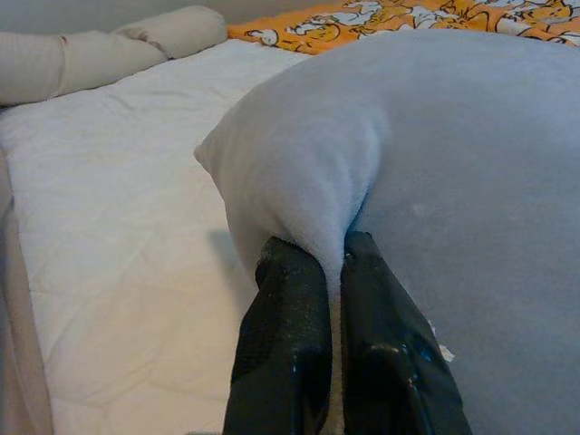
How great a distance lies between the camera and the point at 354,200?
3.69 inches

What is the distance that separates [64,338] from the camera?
0.339 metres

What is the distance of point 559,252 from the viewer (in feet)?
0.296

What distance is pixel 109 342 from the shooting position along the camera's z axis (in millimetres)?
329

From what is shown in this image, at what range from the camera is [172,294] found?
0.361 m

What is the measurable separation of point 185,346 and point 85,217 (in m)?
0.270

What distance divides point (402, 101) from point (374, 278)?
8.5cm

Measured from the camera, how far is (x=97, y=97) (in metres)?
0.839

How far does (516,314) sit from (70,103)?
0.979m

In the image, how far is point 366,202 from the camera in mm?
105

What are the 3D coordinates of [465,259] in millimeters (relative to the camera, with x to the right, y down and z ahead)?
(43, 11, 93)

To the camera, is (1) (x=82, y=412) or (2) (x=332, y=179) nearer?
(2) (x=332, y=179)

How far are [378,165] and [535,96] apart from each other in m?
0.069

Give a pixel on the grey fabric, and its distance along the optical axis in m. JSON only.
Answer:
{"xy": [453, 162], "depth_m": 0.112}

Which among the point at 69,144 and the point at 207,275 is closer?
the point at 207,275

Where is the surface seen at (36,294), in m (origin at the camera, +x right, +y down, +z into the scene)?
(-0.273, 0.081, 0.384)

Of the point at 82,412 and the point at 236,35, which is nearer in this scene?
the point at 82,412

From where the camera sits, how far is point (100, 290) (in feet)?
1.239
